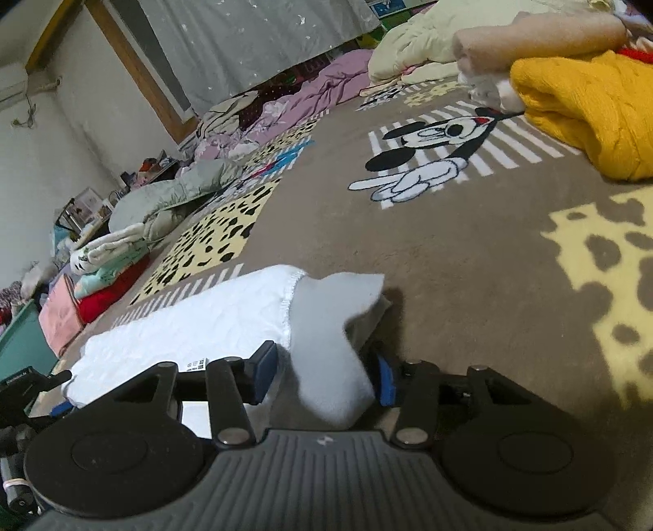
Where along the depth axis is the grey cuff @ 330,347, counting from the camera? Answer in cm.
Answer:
Close to 12.8 cm.
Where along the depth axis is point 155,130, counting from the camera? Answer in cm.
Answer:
Close to 164.7 cm.
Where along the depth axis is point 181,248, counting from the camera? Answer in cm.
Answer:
Close to 57.5 cm.
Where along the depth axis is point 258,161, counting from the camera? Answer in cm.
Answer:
Close to 89.1 cm.
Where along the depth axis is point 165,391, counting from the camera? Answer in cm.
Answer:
Close to 7.0 cm.
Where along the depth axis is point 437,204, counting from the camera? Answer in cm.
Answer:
Close to 22.5 cm.
